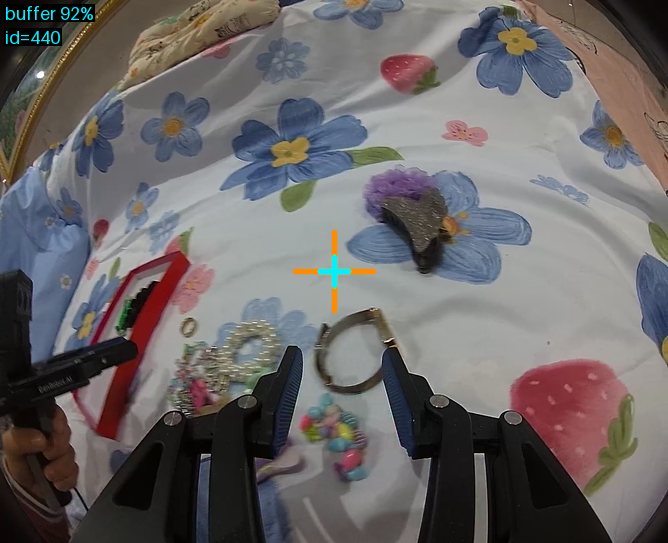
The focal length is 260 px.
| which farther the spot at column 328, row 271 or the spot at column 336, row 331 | The spot at column 328, row 271. |
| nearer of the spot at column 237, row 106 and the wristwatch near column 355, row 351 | The wristwatch near column 355, row 351. |
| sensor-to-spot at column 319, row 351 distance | 18 centimeters. |
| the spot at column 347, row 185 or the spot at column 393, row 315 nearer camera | The spot at column 393, row 315. |
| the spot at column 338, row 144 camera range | 40 centimeters. |
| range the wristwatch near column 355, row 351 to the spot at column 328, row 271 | 8 centimeters. |
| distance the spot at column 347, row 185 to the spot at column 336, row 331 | 21 centimeters. |
